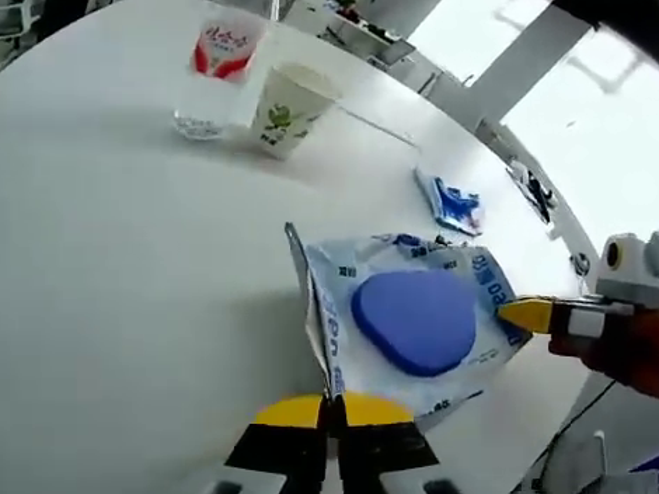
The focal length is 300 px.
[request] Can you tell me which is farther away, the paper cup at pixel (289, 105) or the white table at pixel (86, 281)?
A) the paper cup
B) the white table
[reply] A) the paper cup
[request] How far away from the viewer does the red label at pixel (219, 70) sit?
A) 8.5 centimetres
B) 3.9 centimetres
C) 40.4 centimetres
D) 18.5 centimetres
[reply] D) 18.5 centimetres
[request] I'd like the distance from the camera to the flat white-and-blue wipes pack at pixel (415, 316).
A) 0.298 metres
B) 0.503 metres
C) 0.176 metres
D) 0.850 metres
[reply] C) 0.176 metres
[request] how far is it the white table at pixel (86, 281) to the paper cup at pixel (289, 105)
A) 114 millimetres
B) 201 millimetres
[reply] B) 201 millimetres
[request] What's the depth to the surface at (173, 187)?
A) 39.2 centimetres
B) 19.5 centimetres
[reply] B) 19.5 centimetres
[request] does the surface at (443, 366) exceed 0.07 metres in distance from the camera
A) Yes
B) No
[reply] A) Yes
